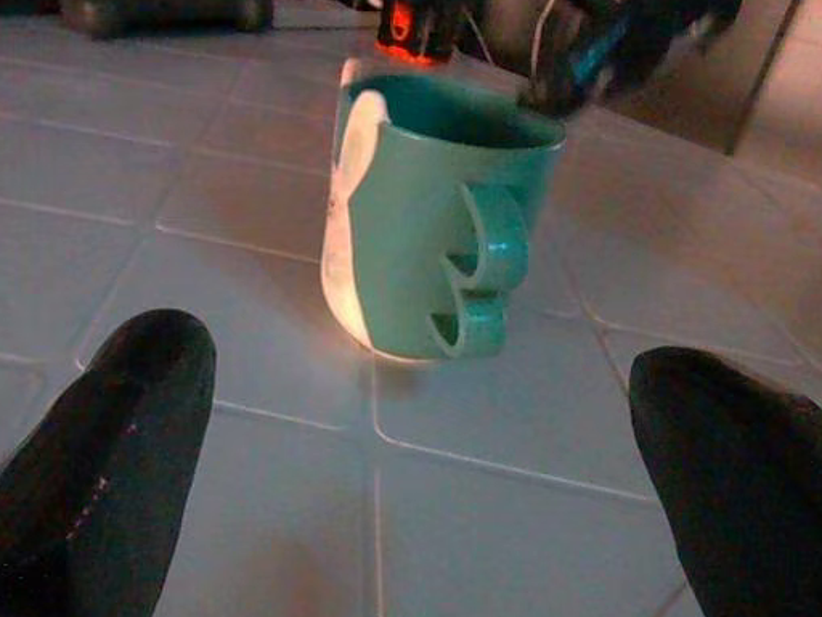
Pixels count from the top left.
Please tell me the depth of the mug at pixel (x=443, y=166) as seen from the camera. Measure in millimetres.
200 millimetres from the camera.
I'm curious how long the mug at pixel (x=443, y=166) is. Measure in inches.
Roughly 4.5 inches.
